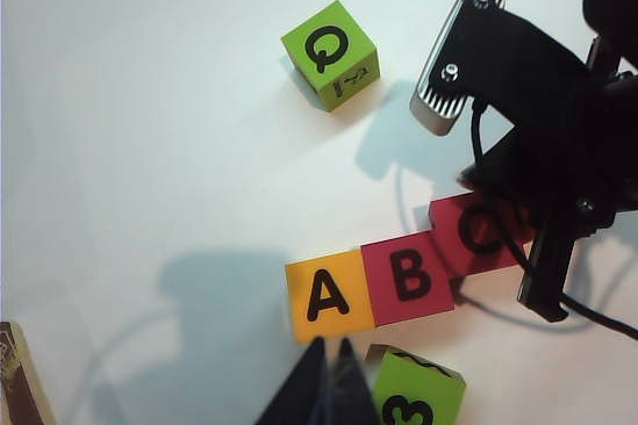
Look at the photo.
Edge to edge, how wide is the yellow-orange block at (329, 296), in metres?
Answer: Around 0.05 metres
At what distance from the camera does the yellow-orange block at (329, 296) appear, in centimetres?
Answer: Around 33 centimetres
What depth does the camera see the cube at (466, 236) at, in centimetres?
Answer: Around 34 centimetres
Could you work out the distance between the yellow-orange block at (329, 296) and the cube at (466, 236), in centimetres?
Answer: Around 9 centimetres
